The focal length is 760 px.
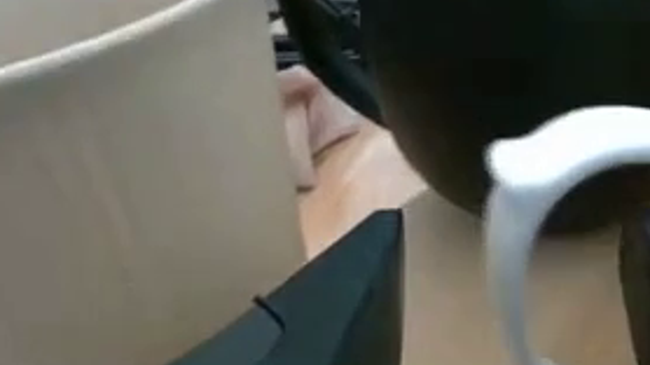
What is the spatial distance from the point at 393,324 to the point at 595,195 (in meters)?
0.12

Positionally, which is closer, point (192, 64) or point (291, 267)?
point (192, 64)

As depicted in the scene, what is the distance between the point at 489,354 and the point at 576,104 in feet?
0.21

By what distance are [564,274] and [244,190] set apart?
0.11 metres

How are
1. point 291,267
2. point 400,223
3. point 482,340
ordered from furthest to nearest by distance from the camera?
1. point 482,340
2. point 291,267
3. point 400,223

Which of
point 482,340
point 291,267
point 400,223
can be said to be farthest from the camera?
point 482,340

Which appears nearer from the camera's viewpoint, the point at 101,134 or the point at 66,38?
the point at 101,134

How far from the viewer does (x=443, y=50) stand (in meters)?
0.17

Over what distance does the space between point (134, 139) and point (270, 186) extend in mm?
31

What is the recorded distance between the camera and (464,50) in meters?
0.17

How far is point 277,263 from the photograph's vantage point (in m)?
0.14

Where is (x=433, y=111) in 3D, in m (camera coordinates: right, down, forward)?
(0.027, -0.017, 0.183)

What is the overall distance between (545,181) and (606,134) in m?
0.01

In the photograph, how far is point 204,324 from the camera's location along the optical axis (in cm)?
12.8

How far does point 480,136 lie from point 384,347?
0.328ft

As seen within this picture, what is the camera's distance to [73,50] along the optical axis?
9.8 cm

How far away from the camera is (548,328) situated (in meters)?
0.18

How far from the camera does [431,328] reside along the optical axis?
19.6cm

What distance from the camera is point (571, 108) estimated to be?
166mm

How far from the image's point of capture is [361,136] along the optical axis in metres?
0.63

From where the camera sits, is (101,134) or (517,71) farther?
(517,71)

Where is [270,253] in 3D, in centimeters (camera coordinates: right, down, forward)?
(-0.9, 1.2, 13.6)

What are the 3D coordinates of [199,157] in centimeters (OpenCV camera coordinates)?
(-1.8, -0.4, 11.6)
